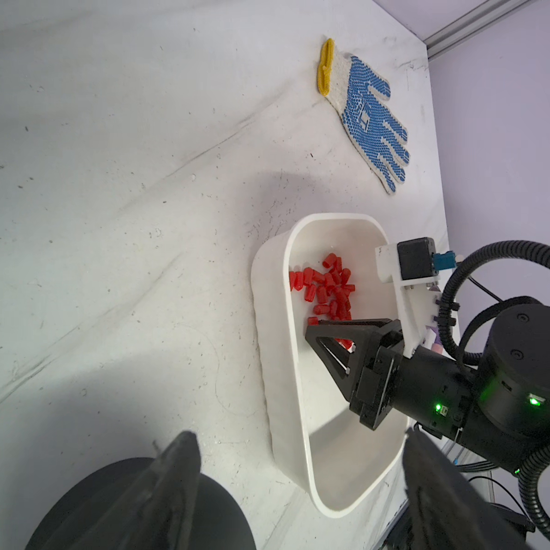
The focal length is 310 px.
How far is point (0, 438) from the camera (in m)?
0.17
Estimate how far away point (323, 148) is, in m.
0.38
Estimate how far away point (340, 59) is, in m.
0.41
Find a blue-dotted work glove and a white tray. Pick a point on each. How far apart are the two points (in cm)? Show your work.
Blue-dotted work glove: pixel (352, 87), depth ≈ 42.0 cm
White tray: pixel (337, 456), depth ≈ 32.8 cm
Difference across the image ≈ 41.7 cm
Depth difference = 42.0 - 32.8 = 9.2 cm
Distance = √(difference across the image² + depth difference²) = √(41.7² + 9.2²) = 42.7 cm
